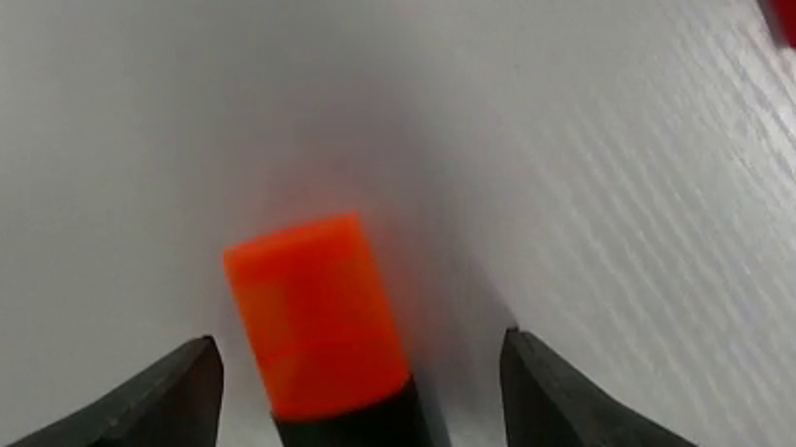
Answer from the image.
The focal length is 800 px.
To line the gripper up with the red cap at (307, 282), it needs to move 0.3 inches to the left.
